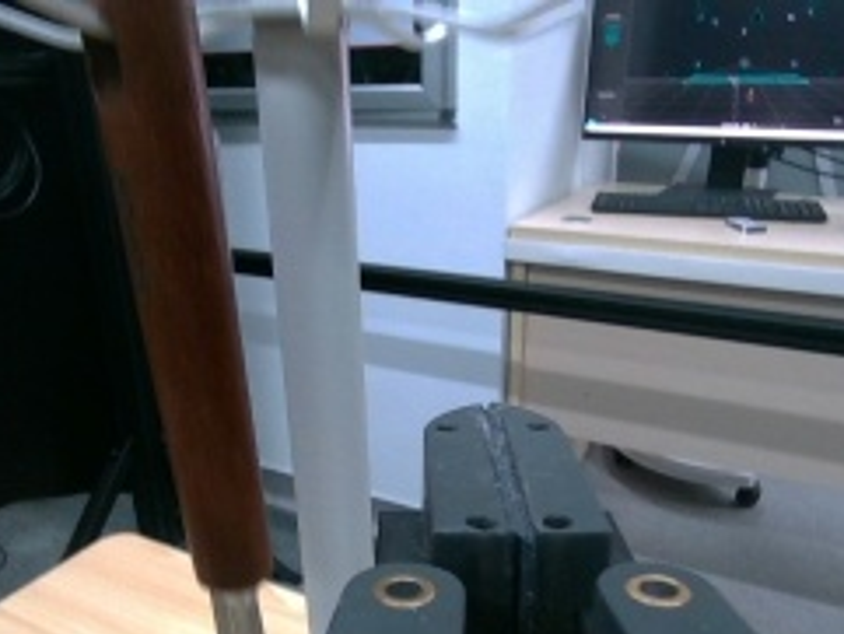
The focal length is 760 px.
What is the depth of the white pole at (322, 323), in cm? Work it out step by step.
Real size: about 1.9 cm
Edge pixels: (278, 326), (362, 322)
Apparent size = sqrt((362 - 278)^2 + (326 - 322)^2) = 84 px
Distance from the camera = focal length * real size / apparent size = 760 * 1.9 / 84 = 17.2 cm
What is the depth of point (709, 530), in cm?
178.5
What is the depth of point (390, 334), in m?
1.628
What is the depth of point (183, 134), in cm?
12.7
